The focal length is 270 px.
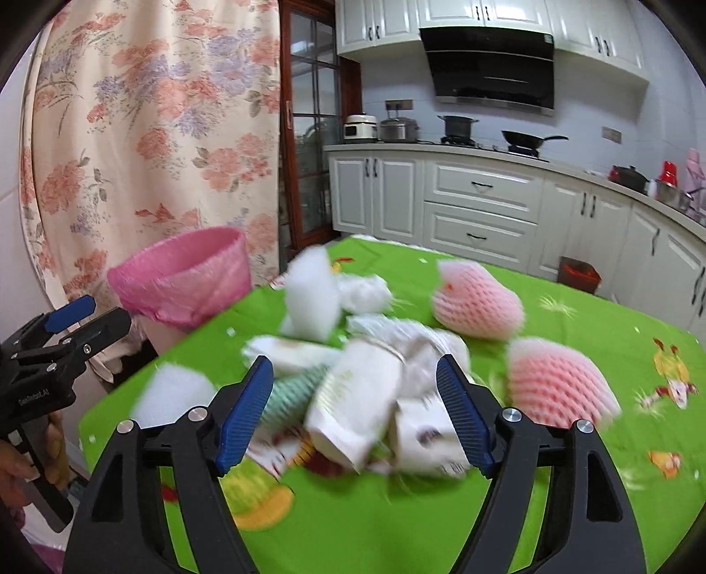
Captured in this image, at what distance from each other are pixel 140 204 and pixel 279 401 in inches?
21.07

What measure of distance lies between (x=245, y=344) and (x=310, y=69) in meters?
2.294

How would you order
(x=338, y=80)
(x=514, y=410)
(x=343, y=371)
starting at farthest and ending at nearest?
1. (x=338, y=80)
2. (x=343, y=371)
3. (x=514, y=410)

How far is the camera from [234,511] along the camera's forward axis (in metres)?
0.133

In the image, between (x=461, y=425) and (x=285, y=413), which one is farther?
(x=285, y=413)

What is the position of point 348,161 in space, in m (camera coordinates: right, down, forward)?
(-0.042, -0.933, 1.802)

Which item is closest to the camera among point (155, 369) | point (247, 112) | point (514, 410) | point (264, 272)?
point (514, 410)

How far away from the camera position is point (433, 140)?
1.854 m

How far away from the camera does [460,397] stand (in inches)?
3.48

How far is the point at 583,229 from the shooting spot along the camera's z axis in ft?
3.601

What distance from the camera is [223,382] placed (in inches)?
9.54

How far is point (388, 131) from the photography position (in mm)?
1730

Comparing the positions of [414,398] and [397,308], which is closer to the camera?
[414,398]

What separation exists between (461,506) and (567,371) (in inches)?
4.84

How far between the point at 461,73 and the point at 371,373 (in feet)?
6.810

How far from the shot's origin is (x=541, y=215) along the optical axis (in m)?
1.234

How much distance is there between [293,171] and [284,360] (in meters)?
1.899

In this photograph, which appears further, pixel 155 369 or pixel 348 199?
pixel 348 199

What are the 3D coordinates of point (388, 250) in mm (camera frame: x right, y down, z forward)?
(63, -76, 494)

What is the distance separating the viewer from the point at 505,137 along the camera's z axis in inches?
52.53

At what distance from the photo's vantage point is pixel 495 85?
4.183 ft

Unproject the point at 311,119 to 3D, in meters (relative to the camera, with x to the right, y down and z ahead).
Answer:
(-0.347, -1.395, 1.869)

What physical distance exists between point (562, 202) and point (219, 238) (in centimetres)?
160.2
